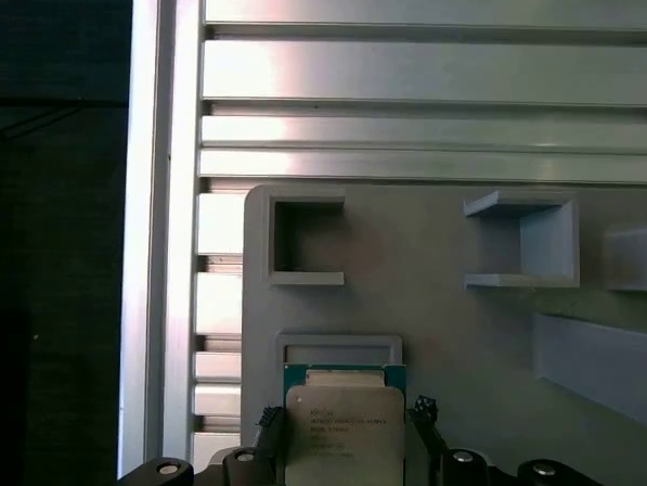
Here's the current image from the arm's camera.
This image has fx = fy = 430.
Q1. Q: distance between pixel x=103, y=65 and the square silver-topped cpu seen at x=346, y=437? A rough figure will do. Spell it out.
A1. One hundred twenty-one centimetres.

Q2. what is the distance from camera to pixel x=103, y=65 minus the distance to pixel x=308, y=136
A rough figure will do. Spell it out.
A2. Eighty-six centimetres.

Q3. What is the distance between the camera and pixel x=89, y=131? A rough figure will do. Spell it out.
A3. One hundred seven centimetres.

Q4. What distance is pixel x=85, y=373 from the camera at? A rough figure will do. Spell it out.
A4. One hundred three centimetres.

